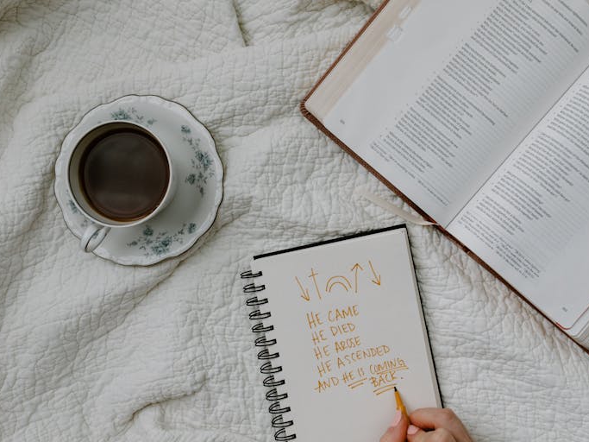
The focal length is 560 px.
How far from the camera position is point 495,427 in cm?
71

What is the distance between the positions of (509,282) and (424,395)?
0.18 m

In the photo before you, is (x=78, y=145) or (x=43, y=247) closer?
(x=78, y=145)

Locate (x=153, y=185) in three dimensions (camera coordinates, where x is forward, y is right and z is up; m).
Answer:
(0.64, -0.16, 0.04)

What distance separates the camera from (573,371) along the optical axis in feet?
2.32

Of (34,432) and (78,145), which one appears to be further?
(34,432)

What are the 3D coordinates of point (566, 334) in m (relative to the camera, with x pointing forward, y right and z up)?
(0.69, 0.33, -0.14)

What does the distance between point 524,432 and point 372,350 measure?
8.5 inches

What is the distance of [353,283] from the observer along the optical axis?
2.35 feet

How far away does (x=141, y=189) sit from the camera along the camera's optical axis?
2.12 ft

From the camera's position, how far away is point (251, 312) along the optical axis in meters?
0.73

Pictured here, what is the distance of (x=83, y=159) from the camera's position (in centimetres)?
63

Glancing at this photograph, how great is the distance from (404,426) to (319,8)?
1.76ft

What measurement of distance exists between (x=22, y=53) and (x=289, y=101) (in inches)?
13.6

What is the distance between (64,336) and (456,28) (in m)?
0.62

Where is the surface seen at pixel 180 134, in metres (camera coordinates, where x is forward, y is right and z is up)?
(0.68, -0.14, 0.11)

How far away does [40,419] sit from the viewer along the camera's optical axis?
2.39ft

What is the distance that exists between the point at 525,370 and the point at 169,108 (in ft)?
1.81

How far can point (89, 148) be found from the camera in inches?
24.9

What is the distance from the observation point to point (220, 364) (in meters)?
0.73
